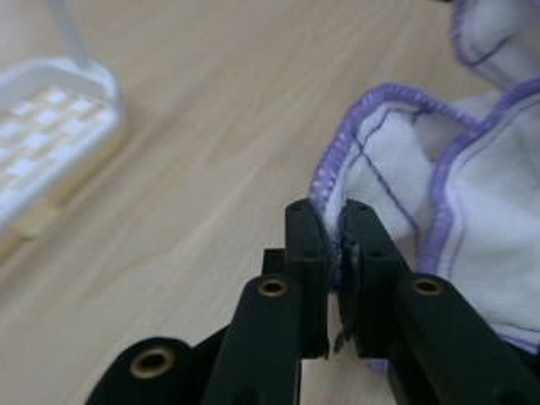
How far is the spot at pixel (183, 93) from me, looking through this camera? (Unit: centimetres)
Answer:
23.6 cm.
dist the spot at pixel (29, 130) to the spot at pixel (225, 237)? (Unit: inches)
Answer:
4.6 in.
